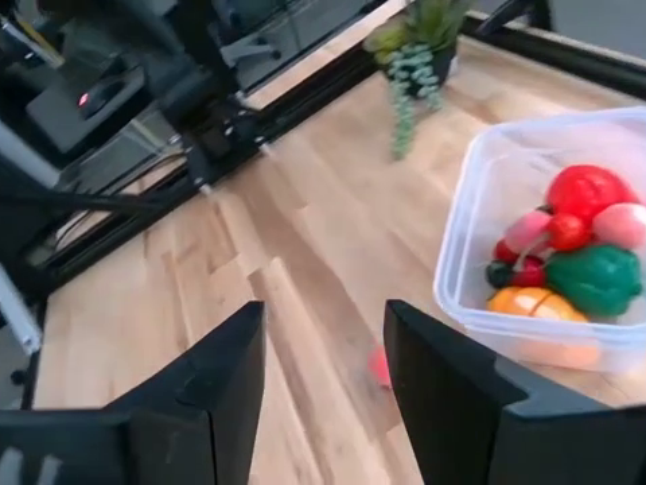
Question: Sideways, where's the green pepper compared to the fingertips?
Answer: Right 182 mm.

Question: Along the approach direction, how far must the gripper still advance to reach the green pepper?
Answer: 159 mm.

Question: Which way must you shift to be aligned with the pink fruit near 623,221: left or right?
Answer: Right.

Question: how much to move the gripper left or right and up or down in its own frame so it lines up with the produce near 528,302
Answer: Right 151 mm / down 86 mm.

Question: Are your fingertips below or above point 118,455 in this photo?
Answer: Above.

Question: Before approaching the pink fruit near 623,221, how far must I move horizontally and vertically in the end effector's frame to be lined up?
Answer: Right 199 mm / down 28 mm.

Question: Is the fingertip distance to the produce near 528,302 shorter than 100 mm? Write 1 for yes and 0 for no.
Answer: 0

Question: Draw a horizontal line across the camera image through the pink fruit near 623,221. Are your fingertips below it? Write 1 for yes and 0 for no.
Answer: 1.

